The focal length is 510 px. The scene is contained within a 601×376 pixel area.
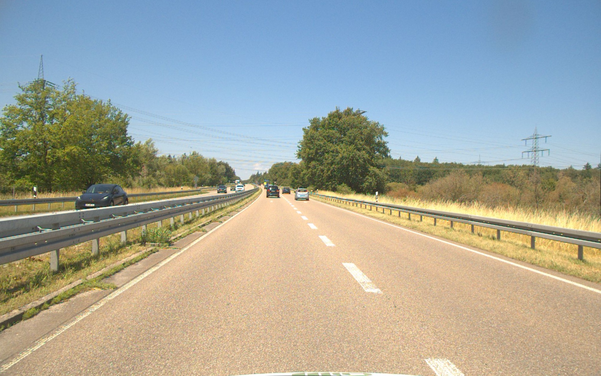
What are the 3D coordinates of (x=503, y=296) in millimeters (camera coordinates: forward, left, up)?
(7349, -2874, -1539)

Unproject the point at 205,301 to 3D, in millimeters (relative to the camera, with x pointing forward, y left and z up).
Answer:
(6839, 1350, -1500)

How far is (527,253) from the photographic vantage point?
11883mm

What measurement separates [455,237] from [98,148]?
50.6 m

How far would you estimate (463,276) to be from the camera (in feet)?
29.8

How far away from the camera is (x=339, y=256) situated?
1138 cm

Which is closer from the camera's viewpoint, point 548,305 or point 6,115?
point 548,305

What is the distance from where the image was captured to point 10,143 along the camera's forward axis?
5066 centimetres

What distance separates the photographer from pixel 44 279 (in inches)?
289

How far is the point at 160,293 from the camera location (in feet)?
23.9

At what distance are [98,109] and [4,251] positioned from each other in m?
65.1

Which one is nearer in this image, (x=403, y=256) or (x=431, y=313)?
(x=431, y=313)

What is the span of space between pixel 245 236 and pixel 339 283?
8.03 metres

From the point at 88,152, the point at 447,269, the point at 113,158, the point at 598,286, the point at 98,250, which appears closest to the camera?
the point at 598,286

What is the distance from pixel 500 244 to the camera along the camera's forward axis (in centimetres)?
1338

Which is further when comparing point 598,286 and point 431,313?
point 598,286

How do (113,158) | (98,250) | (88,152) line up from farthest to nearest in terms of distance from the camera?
1. (113,158)
2. (88,152)
3. (98,250)

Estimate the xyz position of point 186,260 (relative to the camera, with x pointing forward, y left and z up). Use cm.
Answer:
(1061, 250, -151)

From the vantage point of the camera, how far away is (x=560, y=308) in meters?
6.65

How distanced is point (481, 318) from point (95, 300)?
16.6 ft

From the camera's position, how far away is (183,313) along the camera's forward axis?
241 inches

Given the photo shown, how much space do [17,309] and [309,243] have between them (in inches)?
353

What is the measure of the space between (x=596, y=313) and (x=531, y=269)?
3.51 m
